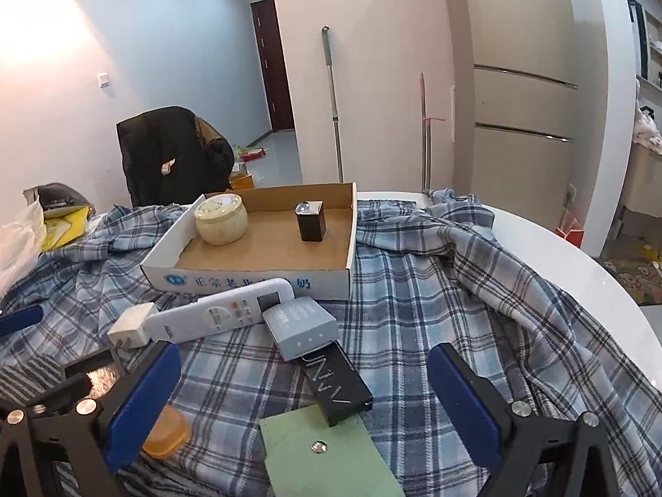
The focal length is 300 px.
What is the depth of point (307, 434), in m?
0.18
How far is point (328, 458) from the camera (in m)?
0.16
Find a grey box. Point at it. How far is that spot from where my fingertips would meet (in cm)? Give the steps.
Where the fingertips would meet: pixel (303, 340), depth: about 12.9 cm
Grey box: pixel (300, 323), depth: about 22.7 cm
Ahead = object depth - fingertip depth = 22.7 - 12.9 = 9.8 cm
Right of the fingertips: about -0.2 cm
Down from the fingertips: about 1.4 cm
Straight-line distance = sqrt(ahead^2 + right^2 + down^2) = sqrt(9.8^2 + (-0.2)^2 + 1.4^2) = 9.9 cm
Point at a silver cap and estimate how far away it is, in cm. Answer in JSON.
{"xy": [309, 208], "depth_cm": 35.7}
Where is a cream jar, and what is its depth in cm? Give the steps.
Location: (221, 218)
Edge pixels: (195, 226), (247, 213)
Size in pixels = sqrt((247 - 195)^2 + (226 - 213)^2) = 54 px
Actual size: about 7.2 cm
Distance from the camera = focal length * actual size / size in pixels = 300 * 7.2 / 54 = 40.0 cm
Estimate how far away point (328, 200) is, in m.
0.42
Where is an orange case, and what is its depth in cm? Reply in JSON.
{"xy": [165, 429], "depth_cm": 17.0}
